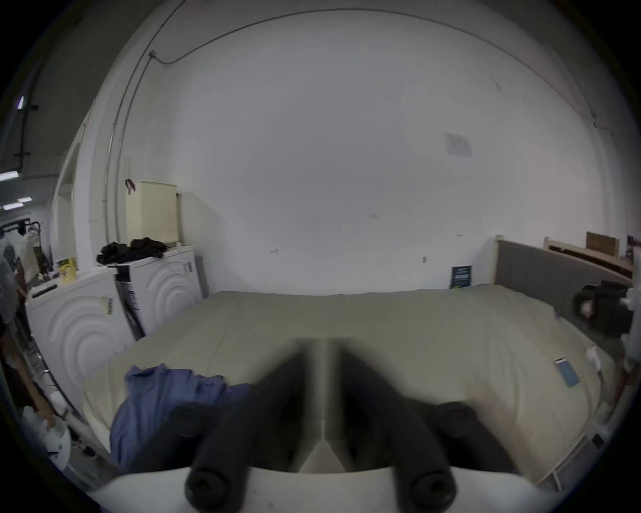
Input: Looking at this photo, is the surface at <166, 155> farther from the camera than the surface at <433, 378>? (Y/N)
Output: Y
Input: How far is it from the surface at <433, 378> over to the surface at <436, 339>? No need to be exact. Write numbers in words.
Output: twenty-one centimetres
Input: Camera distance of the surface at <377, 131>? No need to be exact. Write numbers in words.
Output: one hundred centimetres
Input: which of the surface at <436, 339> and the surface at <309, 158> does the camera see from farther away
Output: the surface at <309, 158>
